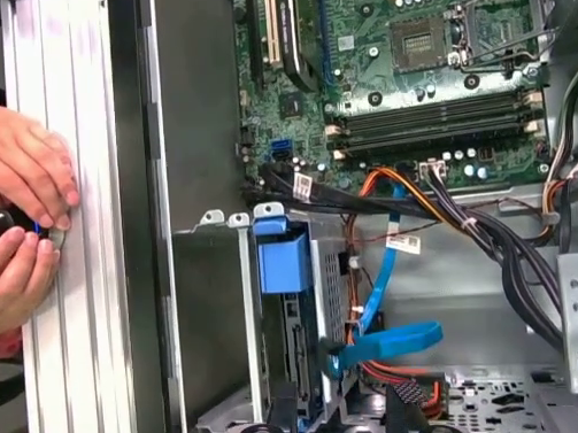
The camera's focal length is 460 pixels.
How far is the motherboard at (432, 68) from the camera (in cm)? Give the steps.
Real span ≈ 25.0 cm
Endpoints: (238, 68), (544, 68)
Apparent span = 544 - 238 = 306 px
Distance = focal length · real span / apparent span = 460 · 25.0 / 306 = 37.6 cm
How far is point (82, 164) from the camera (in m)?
0.483
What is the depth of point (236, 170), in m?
0.381
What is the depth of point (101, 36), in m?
0.479
